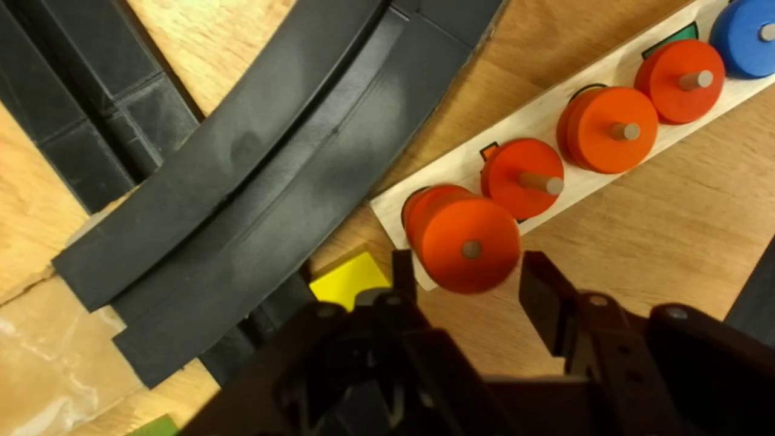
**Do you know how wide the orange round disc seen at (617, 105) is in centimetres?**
3.8 cm

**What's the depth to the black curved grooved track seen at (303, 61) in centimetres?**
16.4 cm

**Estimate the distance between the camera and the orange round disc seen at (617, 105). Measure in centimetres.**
18.8 cm

